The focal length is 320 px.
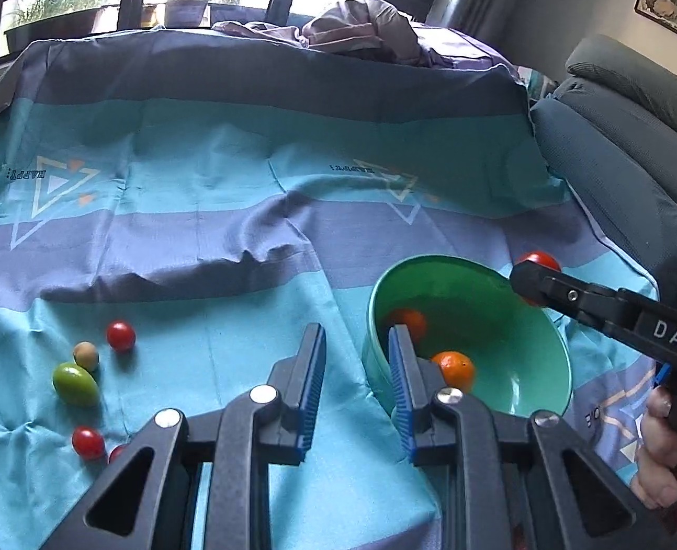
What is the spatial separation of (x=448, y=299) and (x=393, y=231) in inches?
6.01

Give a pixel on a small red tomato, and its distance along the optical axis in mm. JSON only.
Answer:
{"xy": [121, 336], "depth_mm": 227}

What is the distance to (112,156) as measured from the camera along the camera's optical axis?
1.294ft

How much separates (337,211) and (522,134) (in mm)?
509

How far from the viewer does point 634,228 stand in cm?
49.3

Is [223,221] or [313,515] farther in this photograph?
[223,221]

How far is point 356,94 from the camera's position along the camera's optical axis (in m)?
0.58

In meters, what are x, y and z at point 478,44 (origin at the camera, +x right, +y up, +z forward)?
(0.345, 0.580, 0.596)

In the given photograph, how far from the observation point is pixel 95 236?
29.2 centimetres

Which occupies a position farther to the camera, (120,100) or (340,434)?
(120,100)

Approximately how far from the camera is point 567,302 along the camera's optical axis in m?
0.12

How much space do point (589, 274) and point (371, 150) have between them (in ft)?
1.73

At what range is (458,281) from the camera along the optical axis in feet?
1.10

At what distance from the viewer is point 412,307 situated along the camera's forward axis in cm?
33.3

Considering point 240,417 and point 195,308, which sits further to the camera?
point 195,308

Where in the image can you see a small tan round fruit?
(86, 356)

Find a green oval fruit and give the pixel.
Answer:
(75, 385)

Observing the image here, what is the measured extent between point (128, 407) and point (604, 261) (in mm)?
797

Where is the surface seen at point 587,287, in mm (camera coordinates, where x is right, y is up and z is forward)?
(109, -7, 111)

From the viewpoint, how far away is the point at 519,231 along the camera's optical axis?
60.2cm
